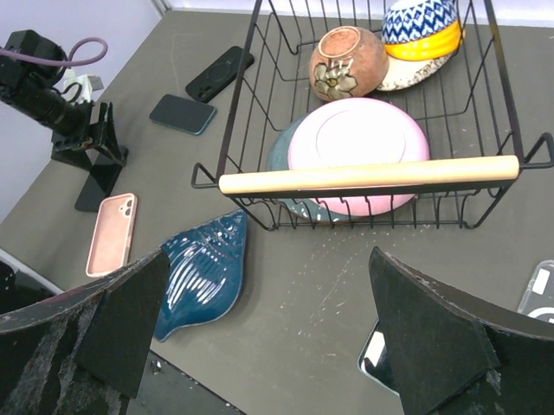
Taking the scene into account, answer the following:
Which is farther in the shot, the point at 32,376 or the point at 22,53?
the point at 22,53

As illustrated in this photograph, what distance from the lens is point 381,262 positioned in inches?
5.27

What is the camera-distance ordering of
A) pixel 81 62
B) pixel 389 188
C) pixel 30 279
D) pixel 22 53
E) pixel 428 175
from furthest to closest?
pixel 30 279 > pixel 81 62 > pixel 22 53 > pixel 389 188 > pixel 428 175

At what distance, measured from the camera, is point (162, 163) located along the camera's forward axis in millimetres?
646

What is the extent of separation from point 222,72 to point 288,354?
56.1 centimetres

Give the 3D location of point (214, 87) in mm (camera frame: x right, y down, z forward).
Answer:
(-128, -250, 689)

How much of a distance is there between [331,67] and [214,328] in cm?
42.3

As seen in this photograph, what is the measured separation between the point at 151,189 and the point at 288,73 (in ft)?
1.127

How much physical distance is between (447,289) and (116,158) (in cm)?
66.8

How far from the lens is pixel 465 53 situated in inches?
21.41

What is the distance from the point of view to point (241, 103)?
0.658 metres

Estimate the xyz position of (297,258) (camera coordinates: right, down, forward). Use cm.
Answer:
(2.9, 6.8, 48.3)

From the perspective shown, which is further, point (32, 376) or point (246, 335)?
point (246, 335)

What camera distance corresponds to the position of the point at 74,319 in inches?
3.11

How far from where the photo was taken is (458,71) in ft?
1.774

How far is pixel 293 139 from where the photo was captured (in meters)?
0.498

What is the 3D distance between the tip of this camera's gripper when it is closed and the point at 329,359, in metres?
0.316

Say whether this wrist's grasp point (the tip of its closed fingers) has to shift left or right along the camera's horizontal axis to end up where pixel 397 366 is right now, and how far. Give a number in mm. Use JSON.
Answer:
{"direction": "right", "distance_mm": 45}

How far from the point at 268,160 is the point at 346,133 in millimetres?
127

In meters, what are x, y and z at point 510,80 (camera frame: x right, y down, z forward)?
(0.354, -0.197, 0.508)

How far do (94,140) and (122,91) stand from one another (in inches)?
10.11

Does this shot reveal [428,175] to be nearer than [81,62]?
Yes

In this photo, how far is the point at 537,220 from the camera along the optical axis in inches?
16.21

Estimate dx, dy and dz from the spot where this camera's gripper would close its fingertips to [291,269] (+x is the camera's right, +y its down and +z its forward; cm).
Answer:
(2.4, 6.3, 32.9)

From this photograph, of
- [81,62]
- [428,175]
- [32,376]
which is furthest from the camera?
[81,62]

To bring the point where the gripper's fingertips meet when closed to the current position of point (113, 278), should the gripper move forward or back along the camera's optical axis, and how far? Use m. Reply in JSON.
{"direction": "back", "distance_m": 0.044}

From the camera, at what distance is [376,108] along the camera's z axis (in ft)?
1.586
